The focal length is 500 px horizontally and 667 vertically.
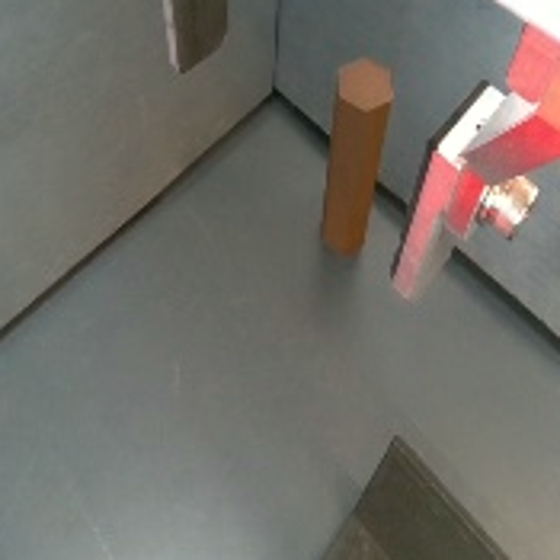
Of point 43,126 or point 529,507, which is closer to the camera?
point 529,507

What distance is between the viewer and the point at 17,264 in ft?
1.01

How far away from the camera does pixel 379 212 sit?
1.192ft

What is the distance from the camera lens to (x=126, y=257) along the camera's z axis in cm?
34.1

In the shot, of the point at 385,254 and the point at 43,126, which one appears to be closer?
the point at 43,126

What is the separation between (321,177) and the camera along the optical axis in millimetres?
376

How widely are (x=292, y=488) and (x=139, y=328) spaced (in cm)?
12.1

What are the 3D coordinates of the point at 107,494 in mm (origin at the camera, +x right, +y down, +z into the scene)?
(-95, 88, 276)

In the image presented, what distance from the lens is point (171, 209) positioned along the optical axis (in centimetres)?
35.9

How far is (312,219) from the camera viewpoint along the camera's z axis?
359 millimetres

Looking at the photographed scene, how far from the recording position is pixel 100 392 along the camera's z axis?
30.0 cm

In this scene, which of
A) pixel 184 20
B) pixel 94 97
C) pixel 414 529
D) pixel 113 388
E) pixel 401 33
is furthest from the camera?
pixel 401 33

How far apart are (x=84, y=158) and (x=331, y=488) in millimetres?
219

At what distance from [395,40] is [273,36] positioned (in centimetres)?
10.0

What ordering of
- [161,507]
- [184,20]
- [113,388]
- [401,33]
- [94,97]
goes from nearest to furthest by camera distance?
[184,20]
[161,507]
[113,388]
[94,97]
[401,33]

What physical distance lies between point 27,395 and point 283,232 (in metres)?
0.18

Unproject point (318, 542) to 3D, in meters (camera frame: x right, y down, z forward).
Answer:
(0.020, 0.103, 0.270)

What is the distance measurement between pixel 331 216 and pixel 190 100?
126 millimetres

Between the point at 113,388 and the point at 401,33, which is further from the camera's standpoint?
the point at 401,33

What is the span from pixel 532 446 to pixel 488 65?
0.18 m

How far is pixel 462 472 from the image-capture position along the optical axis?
0.29 metres

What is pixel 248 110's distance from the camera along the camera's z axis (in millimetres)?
391

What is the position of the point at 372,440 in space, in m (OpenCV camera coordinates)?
(0.053, 0.069, 0.293)
